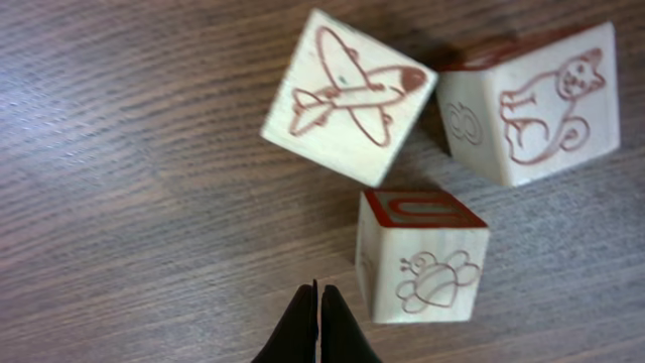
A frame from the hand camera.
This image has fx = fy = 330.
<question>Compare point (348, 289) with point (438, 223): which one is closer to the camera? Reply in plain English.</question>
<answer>Should be point (438, 223).</answer>
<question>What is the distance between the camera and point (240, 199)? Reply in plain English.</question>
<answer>It's roughly 10.9 cm from the lens.</answer>
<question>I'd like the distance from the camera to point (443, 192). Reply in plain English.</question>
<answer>Close to 11.2 cm.</answer>
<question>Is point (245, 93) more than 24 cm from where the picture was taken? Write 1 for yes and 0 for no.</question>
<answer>0</answer>
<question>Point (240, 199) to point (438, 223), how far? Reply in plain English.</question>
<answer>Estimated: 6.3 cm.</answer>
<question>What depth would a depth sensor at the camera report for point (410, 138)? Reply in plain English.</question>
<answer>The camera is 10.7 cm from point (410, 138).</answer>
